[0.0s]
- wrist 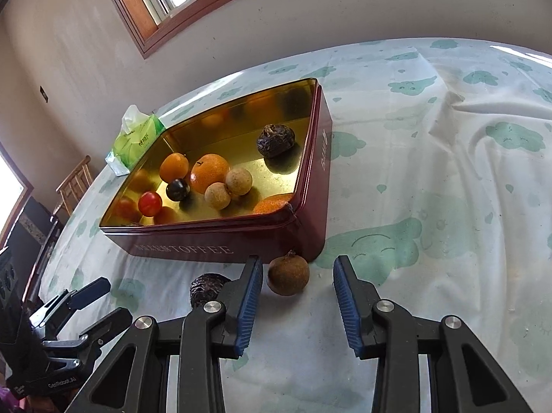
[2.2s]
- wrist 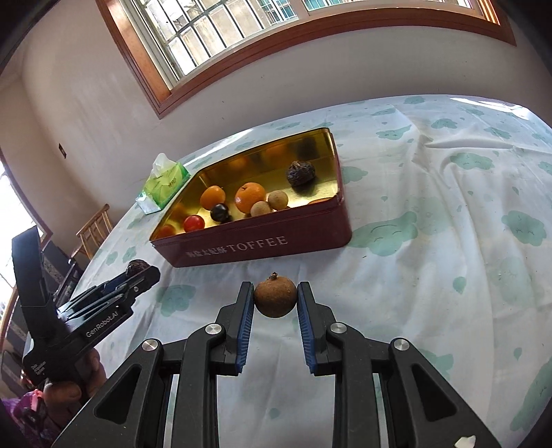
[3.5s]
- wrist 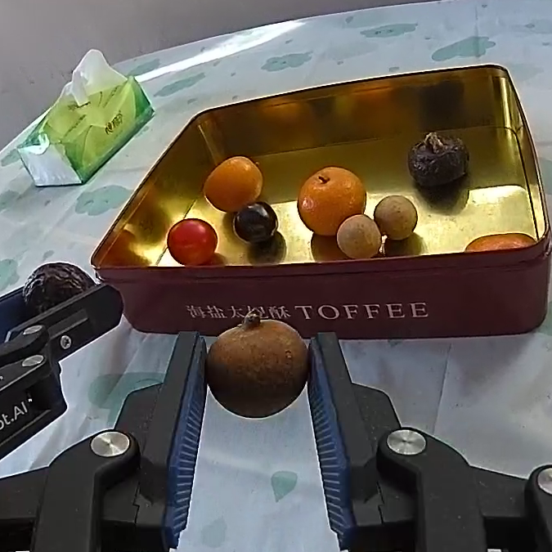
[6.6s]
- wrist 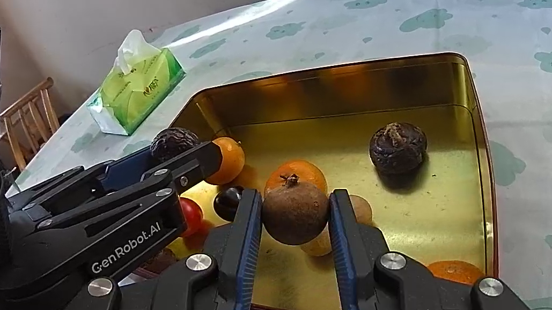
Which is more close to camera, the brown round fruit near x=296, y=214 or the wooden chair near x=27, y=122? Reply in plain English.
When the brown round fruit near x=296, y=214 and the wooden chair near x=27, y=122 are compared by distance to the camera, the closer is the brown round fruit.

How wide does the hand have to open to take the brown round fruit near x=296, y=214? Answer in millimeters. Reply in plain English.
The brown round fruit near x=296, y=214 is approximately 24 millimetres in width.

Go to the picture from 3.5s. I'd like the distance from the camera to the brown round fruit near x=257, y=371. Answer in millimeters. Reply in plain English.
The brown round fruit near x=257, y=371 lies at roughly 108 millimetres from the camera.

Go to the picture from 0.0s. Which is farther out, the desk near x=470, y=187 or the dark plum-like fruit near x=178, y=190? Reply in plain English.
Between the desk near x=470, y=187 and the dark plum-like fruit near x=178, y=190, the more distant from the lens is the dark plum-like fruit.

